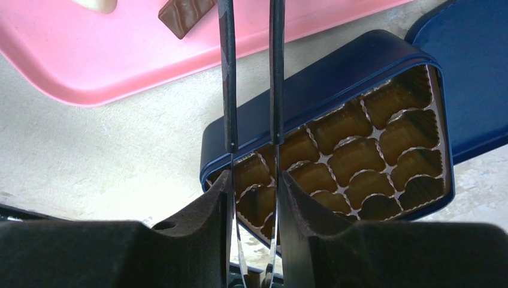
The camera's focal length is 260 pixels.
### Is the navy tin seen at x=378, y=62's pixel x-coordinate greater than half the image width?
yes

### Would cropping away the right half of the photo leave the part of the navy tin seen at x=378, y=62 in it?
no

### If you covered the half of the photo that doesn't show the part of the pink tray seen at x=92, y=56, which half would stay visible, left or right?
left

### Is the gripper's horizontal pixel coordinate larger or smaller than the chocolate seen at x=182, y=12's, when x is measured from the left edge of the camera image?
larger

